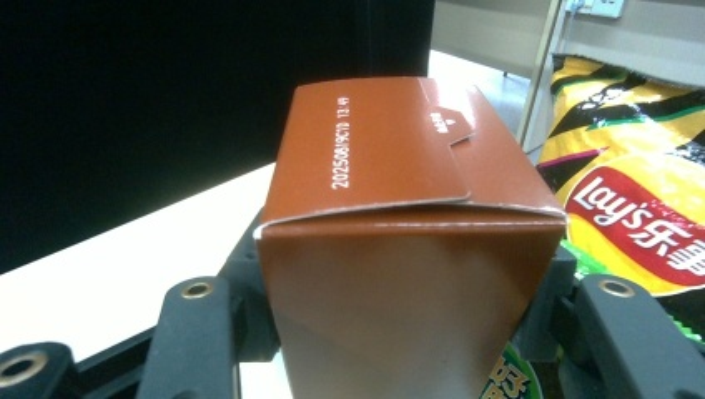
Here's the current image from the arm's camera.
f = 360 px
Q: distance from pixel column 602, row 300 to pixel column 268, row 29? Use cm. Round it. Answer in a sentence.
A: The distance of pixel column 602, row 300 from pixel column 268, row 29 is about 123 centimetres.
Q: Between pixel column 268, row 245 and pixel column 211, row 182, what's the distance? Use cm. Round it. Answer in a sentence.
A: As the crow flies, pixel column 268, row 245 to pixel column 211, row 182 is 128 centimetres.
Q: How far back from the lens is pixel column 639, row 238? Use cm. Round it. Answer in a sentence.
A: Pixel column 639, row 238 lies at roughly 14 centimetres from the camera.
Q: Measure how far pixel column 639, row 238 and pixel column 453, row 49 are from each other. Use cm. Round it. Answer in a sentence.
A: Measured in 3D, the distance from pixel column 639, row 238 to pixel column 453, row 49 is 177 centimetres.
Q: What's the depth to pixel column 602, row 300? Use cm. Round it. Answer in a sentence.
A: The estimated depth of pixel column 602, row 300 from the camera is 7 centimetres.
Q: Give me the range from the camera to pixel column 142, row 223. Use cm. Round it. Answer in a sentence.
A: The depth at pixel column 142, row 223 is 41 centimetres.
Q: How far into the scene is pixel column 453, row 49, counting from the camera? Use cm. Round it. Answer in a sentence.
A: The camera is separated from pixel column 453, row 49 by 171 centimetres.
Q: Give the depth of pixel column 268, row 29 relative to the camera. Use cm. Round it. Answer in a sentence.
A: In this image, the depth of pixel column 268, row 29 is roughly 112 centimetres.
